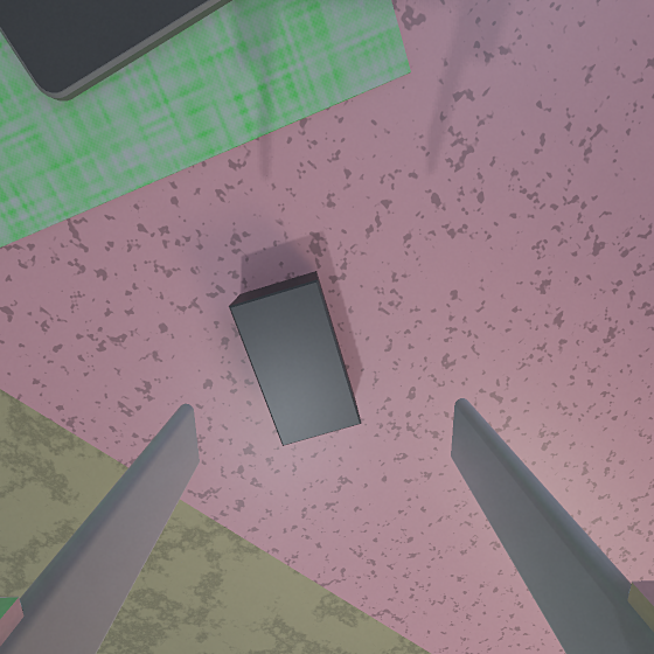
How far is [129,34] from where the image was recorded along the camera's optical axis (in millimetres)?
179

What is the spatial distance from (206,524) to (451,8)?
129.6 centimetres

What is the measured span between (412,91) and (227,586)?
1.457 metres

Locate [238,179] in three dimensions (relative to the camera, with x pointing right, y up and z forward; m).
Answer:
(-0.051, 0.085, 0.209)

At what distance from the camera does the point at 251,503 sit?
273 millimetres

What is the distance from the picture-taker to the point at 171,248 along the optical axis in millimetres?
218

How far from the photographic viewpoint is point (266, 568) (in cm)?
118.7

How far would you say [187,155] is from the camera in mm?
203

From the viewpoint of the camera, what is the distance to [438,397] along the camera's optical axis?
254 millimetres

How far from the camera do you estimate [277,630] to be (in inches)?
49.93

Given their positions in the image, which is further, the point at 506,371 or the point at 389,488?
the point at 389,488

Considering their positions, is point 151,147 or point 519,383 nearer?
point 151,147

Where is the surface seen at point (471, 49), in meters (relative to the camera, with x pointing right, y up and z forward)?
(0.077, 0.149, 0.196)

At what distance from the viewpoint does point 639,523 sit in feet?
0.967

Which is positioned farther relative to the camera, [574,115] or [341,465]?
[341,465]

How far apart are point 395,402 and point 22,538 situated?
4.696 feet

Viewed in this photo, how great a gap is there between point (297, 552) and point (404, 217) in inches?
10.38
